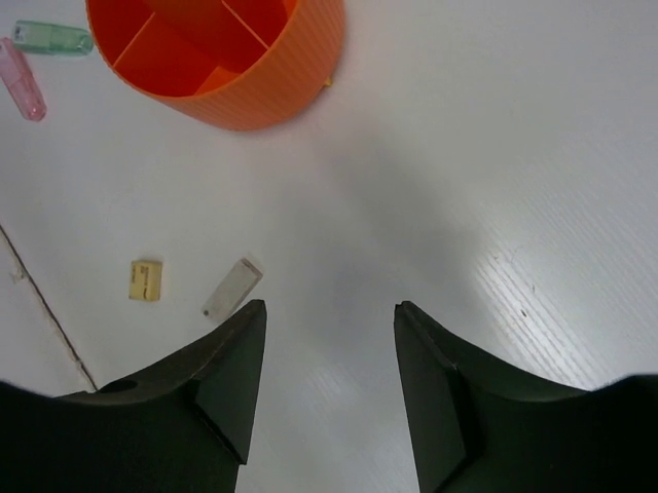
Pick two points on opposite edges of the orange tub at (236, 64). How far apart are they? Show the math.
Physical span ≈ 13.5 cm
Opposite edges: (109, 65), (335, 65)
Apparent span = 335 - 109 = 226 px
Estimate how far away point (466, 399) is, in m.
0.072
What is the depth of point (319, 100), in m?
0.302
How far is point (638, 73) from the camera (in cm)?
24.5
